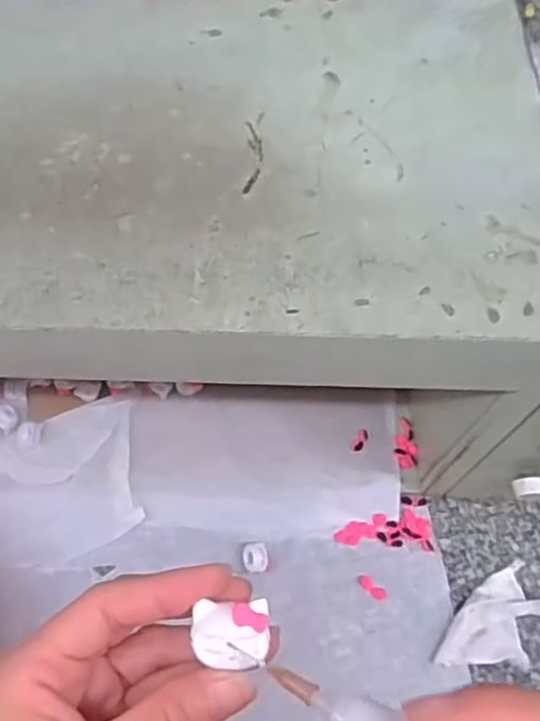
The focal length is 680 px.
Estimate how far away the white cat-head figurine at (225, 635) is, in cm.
22.4
